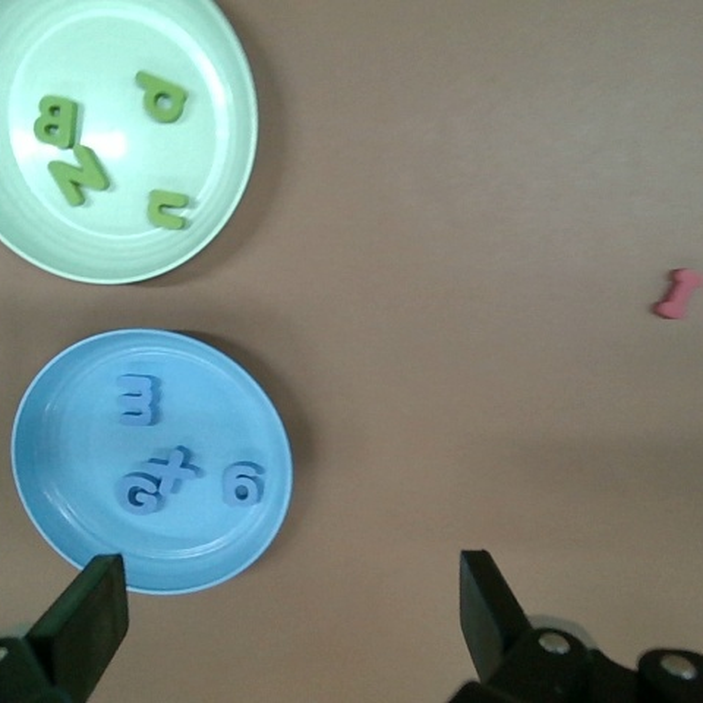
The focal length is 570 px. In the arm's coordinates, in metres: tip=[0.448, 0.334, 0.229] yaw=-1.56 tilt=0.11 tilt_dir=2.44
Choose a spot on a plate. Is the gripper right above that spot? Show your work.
Plate: pixel (151, 450)
Spot straight below the gripper: (338, 371)
Gap right in the picture ≈ -0.136 m
Gap up in the picture ≈ -0.058 m
Picture right, in the arm's axes = (cos(yaw), sin(yaw)) = (cos(-1.56), sin(-1.56)) = (0.011, -1.000)
Picture up, in the arm's axes = (-sin(yaw), cos(yaw)) = (1.000, 0.011)
Move = gap right × picture right + gap up × picture up = -0.136 × (0.011, -1.000) + (-0.058) × (1.000, 0.011) = (-0.059, 0.135) m
Goal = tip + move = (0.448, 0.334) + (-0.059, 0.135) = (0.389, 0.469) m
Distance to move = √((-0.059)² + 0.135²) = 0.147 m
Lined up (within 0.02 m)? 0.147 ≥ 0.02, so no
